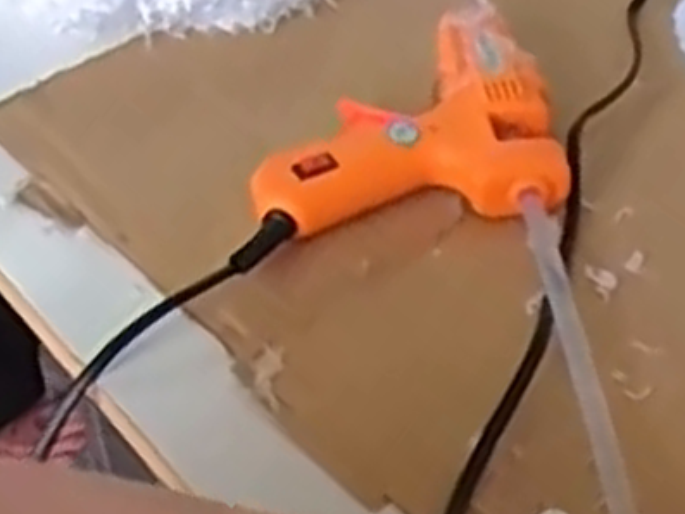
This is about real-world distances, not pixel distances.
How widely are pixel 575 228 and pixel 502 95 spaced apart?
0.207ft

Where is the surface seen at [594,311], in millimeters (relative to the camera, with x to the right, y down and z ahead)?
(85, 18, 450)

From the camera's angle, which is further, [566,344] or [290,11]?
[290,11]

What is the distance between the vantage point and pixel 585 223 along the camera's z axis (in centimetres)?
47.9

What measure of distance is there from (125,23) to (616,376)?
0.286 m

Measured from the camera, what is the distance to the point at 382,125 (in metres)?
0.509

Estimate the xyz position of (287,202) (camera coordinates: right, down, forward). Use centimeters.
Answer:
(-2.0, -2.0, 48.6)

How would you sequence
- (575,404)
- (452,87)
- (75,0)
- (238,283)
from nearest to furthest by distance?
(575,404)
(238,283)
(452,87)
(75,0)

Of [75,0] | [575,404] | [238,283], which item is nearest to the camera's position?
[575,404]

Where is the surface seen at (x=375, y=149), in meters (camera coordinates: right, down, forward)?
(0.012, -0.040, 0.500)

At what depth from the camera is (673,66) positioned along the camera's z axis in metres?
0.561

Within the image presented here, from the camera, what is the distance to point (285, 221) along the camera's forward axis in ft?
1.589

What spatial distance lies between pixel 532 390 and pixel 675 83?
19.2 cm

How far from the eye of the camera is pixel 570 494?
0.391m

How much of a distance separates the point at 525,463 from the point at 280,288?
4.60 inches

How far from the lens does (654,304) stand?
0.452 m

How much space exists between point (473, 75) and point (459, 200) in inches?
2.16

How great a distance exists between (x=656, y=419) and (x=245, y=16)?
279mm

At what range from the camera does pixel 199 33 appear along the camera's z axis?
600 mm

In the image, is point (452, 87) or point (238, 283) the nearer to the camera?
point (238, 283)

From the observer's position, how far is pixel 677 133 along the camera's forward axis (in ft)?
1.708

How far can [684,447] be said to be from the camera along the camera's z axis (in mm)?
409

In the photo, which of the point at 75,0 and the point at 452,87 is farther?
the point at 75,0
